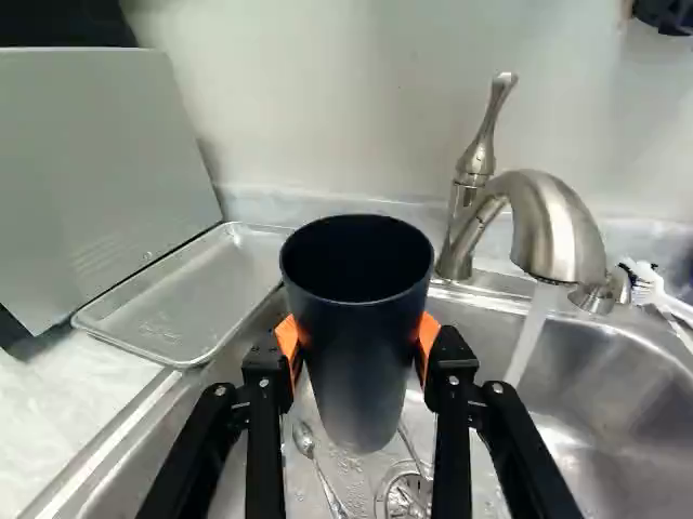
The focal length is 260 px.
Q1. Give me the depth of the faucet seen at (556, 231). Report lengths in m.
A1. 0.157 metres

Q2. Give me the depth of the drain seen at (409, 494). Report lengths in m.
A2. 0.370 metres

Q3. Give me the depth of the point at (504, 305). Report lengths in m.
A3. 0.368 metres

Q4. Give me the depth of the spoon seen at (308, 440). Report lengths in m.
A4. 0.414 metres

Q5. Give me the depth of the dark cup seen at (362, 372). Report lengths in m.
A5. 0.126 metres

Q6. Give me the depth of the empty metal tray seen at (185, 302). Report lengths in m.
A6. 0.386 metres

